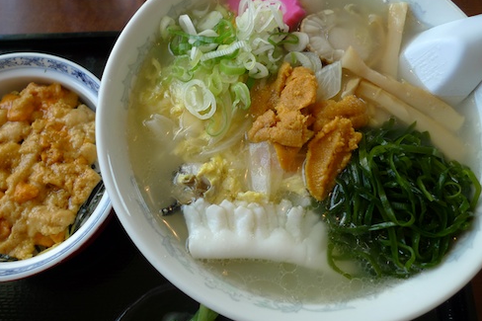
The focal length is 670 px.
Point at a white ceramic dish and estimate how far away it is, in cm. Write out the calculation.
Location: (269, 307)
Opposite edges: (129, 23), (479, 269)
Span in the image = √((479 − 129)² + (269 − 23)²) = 428 px
True span ≈ 21.3 cm
Distance = focal length × true span ÷ span in the image = 670 × 21.3 ÷ 428 = 33.3 cm
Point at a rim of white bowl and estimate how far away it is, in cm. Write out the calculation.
Location: (286, 312)
Opposite edges: (135, 13), (435, 306)
Span in the image = √((435 − 135)² + (306 − 13)²) = 419 px
True span ≈ 19.6 cm
Distance = focal length × true span ÷ span in the image = 670 × 19.6 ÷ 419 = 31.3 cm
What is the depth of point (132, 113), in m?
0.369
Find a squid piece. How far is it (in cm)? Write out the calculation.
Location: (256, 232)
Opposite edges: (187, 224), (326, 240)
Span in the image = √((326 − 187)² + (240 − 224)²) = 140 px
True span ≈ 7.2 cm
Distance = focal length × true span ÷ span in the image = 670 × 7.2 ÷ 140 = 34.5 cm
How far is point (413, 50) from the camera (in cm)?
36.4
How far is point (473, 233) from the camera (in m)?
0.324
